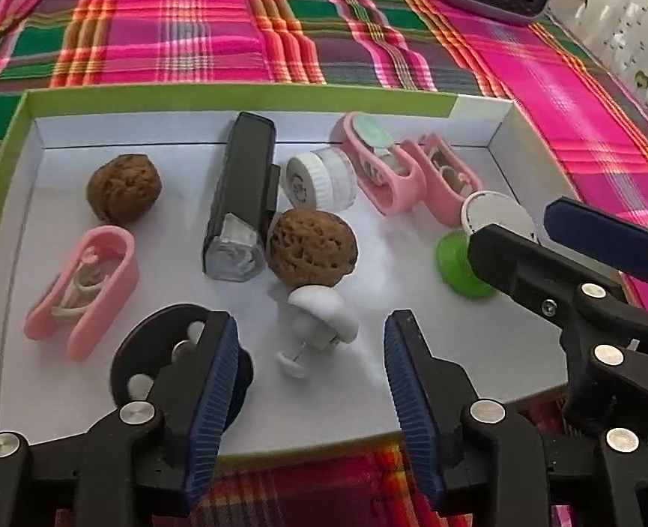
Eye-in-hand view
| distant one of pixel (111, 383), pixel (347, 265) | pixel (347, 265) |
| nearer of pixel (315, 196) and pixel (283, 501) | pixel (283, 501) |
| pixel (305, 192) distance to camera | 181 millimetres |
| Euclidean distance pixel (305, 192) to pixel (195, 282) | 55 millimetres |
